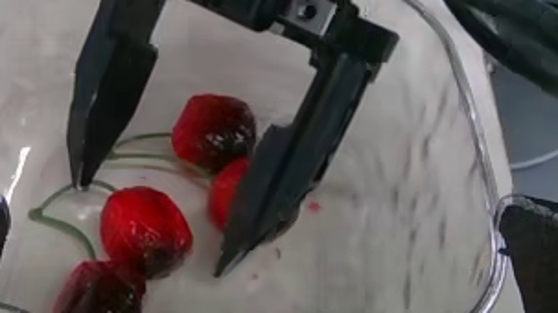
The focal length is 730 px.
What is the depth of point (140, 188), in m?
0.241
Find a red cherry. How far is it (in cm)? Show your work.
Pixel: (144, 227)
Opposite edges: (104, 208), (188, 253)
Span in the image = √((188 − 104)² + (253 − 208)²) = 95 px
Real span ≈ 3.1 cm
Depth = focal length × real span ÷ span in the image = 730 × 3.1 ÷ 95 = 23.8 cm
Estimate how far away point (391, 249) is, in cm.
25.0
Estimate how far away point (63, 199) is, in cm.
26.1
